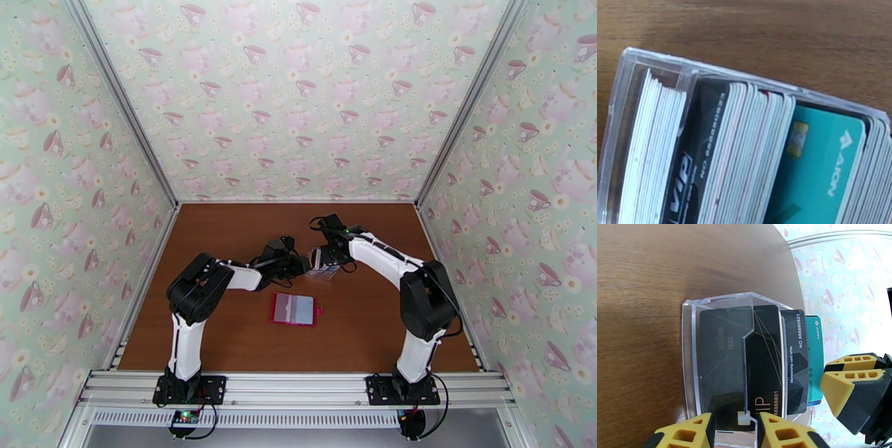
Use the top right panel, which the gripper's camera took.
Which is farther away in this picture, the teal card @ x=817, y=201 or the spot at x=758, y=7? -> That would be the spot at x=758, y=7.
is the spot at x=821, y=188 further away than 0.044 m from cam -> yes
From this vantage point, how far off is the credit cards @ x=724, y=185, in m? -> Roughly 0.101 m from the viewpoint.
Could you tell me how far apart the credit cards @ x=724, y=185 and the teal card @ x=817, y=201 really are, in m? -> Around 0.029 m.
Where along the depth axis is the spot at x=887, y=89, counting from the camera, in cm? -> 16.2 cm or so.
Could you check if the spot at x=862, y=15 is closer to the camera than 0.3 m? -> yes
